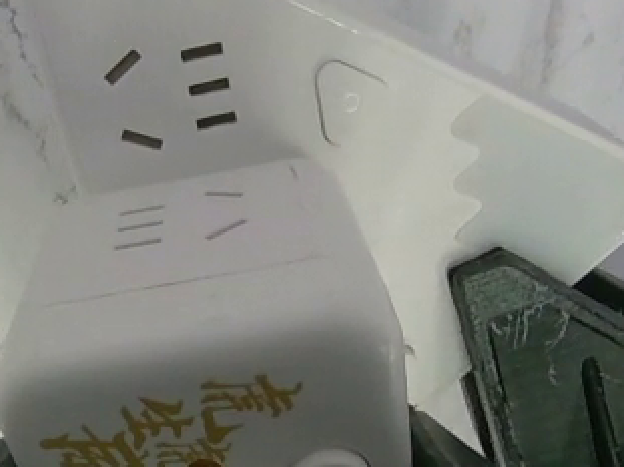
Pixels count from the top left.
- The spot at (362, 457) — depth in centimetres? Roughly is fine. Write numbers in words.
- Eleven centimetres.
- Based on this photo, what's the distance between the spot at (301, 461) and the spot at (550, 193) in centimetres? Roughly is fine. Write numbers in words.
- Nine centimetres.
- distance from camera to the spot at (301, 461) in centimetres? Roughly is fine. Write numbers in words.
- Eleven centimetres.
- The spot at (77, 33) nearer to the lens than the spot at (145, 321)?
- No.
